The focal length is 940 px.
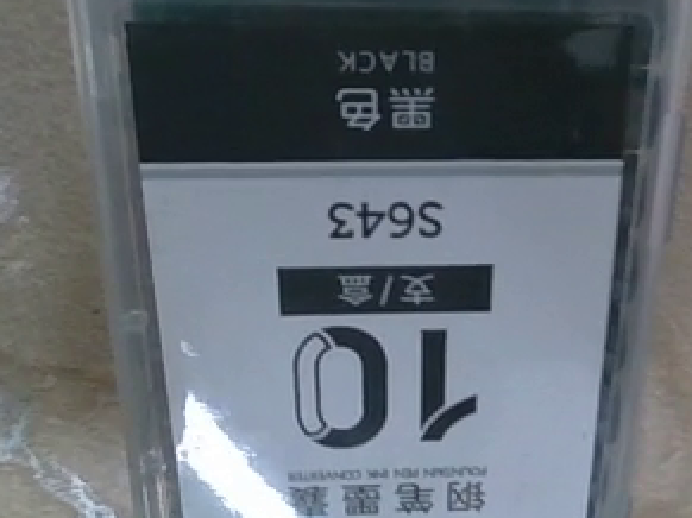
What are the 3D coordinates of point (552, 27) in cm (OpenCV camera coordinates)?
(1.9, -2.1, 8.3)

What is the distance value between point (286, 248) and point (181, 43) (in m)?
0.021

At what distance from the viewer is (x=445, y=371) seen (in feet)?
0.314

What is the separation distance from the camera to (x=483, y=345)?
95 millimetres

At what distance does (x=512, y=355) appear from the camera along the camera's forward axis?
9.5cm

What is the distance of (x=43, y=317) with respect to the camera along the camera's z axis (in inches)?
4.15

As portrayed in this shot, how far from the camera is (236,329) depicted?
0.308 feet

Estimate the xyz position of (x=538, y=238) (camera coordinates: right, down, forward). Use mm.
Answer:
(19, -2, 90)

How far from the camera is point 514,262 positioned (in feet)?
0.298

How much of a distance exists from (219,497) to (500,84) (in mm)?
53

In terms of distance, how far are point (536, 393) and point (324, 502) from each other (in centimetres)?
2.6

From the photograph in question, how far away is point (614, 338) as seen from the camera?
95 mm

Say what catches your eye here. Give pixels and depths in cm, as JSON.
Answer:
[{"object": "pen box", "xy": [386, 321], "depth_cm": 9.3}]

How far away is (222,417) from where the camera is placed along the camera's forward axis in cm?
9.8
